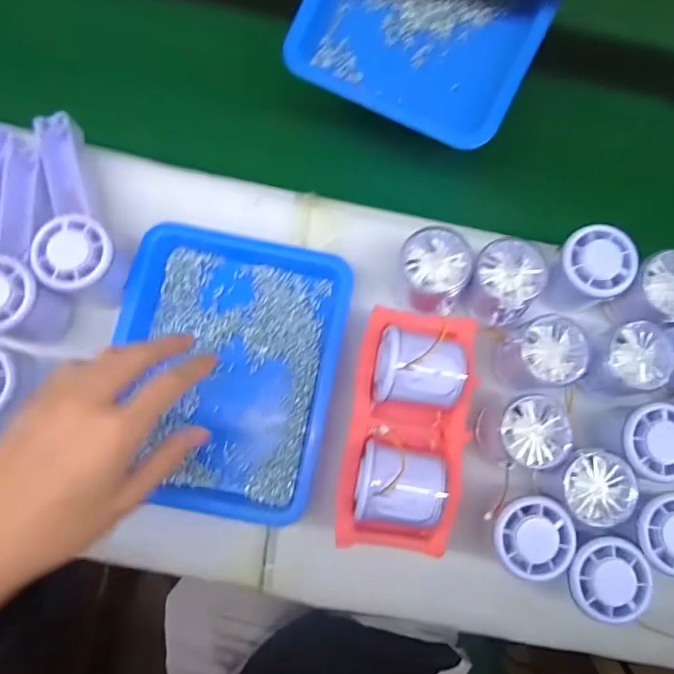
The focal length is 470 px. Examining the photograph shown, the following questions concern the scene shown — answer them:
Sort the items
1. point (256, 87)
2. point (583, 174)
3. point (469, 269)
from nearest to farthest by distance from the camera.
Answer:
point (469, 269) < point (583, 174) < point (256, 87)

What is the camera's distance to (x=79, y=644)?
0.832 meters

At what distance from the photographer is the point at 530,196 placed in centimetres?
88.7

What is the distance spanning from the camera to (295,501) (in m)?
0.360

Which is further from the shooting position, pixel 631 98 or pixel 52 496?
pixel 631 98

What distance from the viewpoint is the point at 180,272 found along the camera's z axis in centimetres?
41.6

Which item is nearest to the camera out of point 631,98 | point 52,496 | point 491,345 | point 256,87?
point 52,496

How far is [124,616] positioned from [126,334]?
0.780m

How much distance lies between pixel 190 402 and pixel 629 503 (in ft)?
1.126

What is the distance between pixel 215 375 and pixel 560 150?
748 millimetres

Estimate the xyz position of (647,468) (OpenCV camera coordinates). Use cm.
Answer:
(22.6, 9.6, 32.1)

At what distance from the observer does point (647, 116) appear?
698 millimetres

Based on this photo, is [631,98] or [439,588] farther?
[631,98]

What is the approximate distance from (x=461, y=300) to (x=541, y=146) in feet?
2.003

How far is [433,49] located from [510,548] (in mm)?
387

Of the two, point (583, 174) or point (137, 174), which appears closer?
point (137, 174)

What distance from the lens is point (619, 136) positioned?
735mm

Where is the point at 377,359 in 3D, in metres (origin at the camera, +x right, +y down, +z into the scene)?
(0.033, 0.018, 0.360)

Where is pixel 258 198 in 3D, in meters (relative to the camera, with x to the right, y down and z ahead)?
(-0.069, -0.124, 0.436)

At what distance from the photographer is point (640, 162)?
0.708 metres

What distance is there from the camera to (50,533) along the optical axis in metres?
0.258

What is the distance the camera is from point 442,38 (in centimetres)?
37.8

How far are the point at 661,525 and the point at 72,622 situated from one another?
93.3 cm
